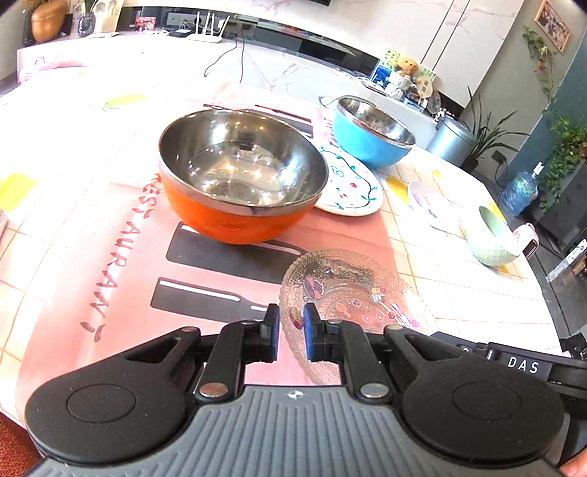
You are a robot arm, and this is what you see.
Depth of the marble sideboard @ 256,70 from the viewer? Around 124.4 centimeters.
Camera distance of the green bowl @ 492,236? Around 28.8 centimeters.
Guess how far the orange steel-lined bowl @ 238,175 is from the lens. Around 21.2 centimeters.
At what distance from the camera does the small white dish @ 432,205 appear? Around 37.9 centimeters.
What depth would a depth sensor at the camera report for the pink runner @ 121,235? Around 18.4 centimeters.
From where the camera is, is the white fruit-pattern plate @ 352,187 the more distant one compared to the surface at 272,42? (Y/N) N.
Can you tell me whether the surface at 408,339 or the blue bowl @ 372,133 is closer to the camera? The surface at 408,339.
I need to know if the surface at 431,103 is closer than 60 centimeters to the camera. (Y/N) N.
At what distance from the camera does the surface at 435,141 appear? Around 139.6 centimeters.
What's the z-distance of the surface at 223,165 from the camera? Around 20.9 centimeters.
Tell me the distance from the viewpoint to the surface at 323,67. Around 132.6 centimeters.
